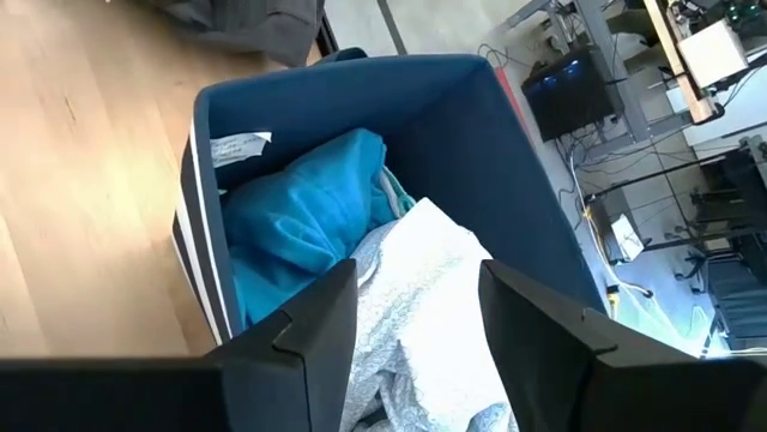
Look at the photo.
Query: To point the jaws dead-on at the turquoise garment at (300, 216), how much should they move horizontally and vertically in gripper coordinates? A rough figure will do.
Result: Left 7 cm, down 4 cm.
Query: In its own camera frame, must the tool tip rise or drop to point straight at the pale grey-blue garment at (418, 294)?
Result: Down.
